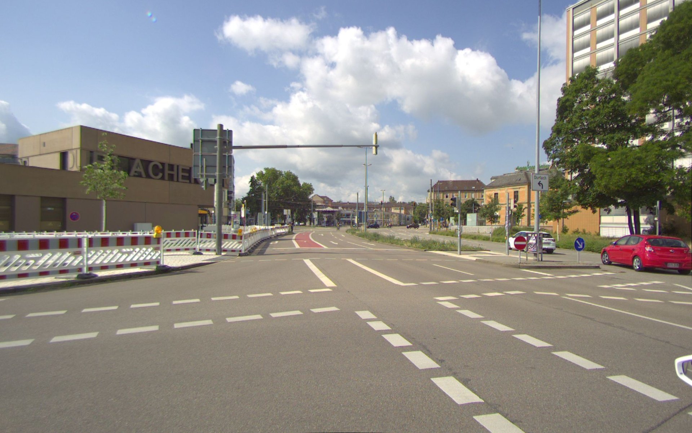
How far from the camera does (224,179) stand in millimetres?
34426

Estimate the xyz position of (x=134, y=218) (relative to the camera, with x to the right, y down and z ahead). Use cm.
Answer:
(-1613, -8, 2673)

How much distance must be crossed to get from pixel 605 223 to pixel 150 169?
51826 mm

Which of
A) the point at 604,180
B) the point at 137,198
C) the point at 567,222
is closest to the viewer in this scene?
the point at 137,198

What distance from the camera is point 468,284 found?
8942 millimetres

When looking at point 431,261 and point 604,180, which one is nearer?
point 431,261

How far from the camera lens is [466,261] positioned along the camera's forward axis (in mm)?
15227

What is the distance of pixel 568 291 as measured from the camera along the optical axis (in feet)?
27.6

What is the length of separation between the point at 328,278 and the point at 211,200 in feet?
87.7

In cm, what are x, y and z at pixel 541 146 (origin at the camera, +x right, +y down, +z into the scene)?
(2048, -745, 3777)

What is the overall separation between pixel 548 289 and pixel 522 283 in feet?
2.72

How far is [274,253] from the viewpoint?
1664cm

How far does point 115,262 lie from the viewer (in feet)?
33.3

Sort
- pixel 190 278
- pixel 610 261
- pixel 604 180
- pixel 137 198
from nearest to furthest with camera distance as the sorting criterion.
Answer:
1. pixel 190 278
2. pixel 610 261
3. pixel 137 198
4. pixel 604 180

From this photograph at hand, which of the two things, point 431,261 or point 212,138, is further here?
point 212,138

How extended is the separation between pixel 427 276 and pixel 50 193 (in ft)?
79.4

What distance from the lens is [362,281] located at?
29.8ft

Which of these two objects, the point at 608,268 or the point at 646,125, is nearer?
the point at 608,268

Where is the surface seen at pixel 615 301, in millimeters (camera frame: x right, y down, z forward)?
(5536, 1653, 7375)

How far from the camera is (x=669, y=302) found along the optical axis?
7447mm

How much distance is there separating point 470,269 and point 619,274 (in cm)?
502

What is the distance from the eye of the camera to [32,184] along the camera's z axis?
69.8ft

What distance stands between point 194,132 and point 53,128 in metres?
15.1
